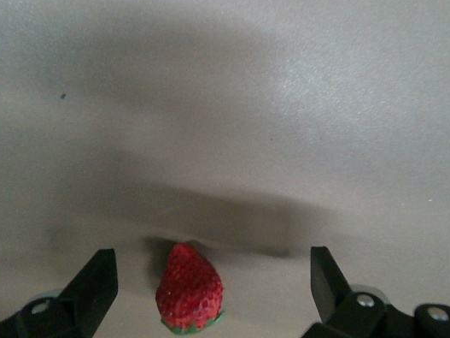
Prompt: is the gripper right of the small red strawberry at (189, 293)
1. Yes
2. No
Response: 1

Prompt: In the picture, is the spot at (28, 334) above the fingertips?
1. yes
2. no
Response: 2

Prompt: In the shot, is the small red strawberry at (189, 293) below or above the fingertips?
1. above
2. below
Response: 2

